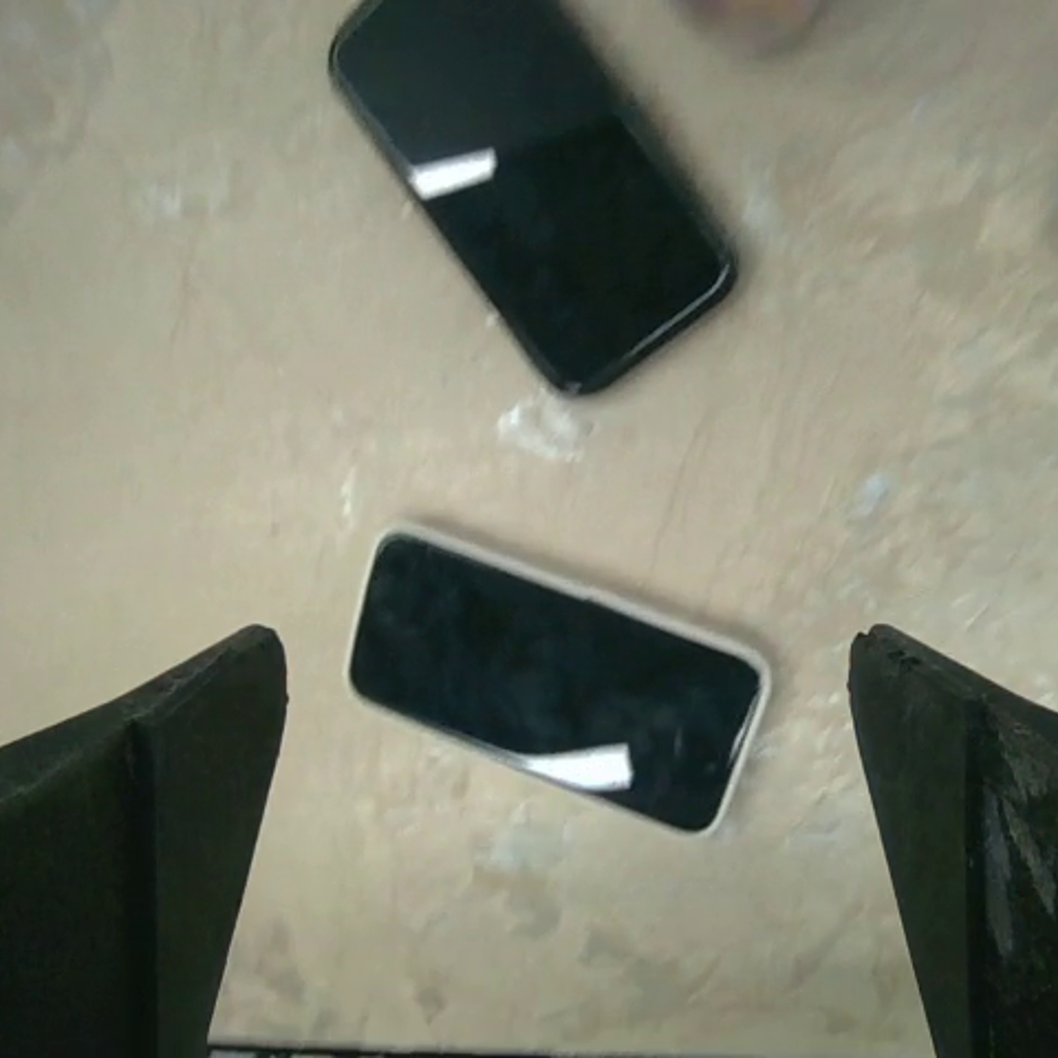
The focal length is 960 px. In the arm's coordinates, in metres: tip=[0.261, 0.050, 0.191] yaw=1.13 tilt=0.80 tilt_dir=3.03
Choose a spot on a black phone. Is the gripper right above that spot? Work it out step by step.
Black phone: at (503, 122)
Going straight down, the gripper lands at: (743, 510)
Offset right in the picture: about -0.077 m
Offset up in the picture: about 0.126 m
Picture right, in the arm's axes = (cos(yaw), sin(yaw)) = (cos(1.13), sin(1.13)) = (0.427, 0.904)
Picture up, in the arm's axes = (-sin(yaw), cos(yaw)) = (-0.904, 0.427)
Move = offset right * picture right + offset up * picture up = -0.077 * (0.427, 0.904) + 0.126 * (-0.904, 0.427) = (-0.147, -0.016) m
Target = tip + move = (0.261, 0.050) + (-0.147, -0.016) = (0.114, 0.034) m
Length of the move = sqrt((-0.147)^2 + (-0.016)^2) = 0.148 m
Lined up (within 0.02 m)? 0.148 >= 0.02, so no
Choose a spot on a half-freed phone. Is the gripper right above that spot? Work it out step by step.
Half-freed phone: at (596, 693)
Going straight down, the gripper lands at: (743, 510)
Offset right in the picture: about -0.048 m
Offset up in the picture: about -0.065 m
Picture right, in the arm's axes = (cos(yaw), sin(yaw)) = (cos(1.13), sin(1.13)) = (0.427, 0.904)
Picture up, in the arm's axes = (-sin(yaw), cos(yaw)) = (-0.904, 0.427)
Move = offset right * picture right + offset up * picture up = -0.048 * (0.427, 0.904) + (-0.065) * (-0.904, 0.427) = (0.038, -0.071) m
Target = tip + move = (0.261, 0.050) + (0.038, -0.071) = (0.299, -0.021) m
Length of the move = sqrt(0.038^2 + (-0.071)^2) = 0.081 m
Lined up (within 0.02 m)? 0.081 >= 0.02, so no
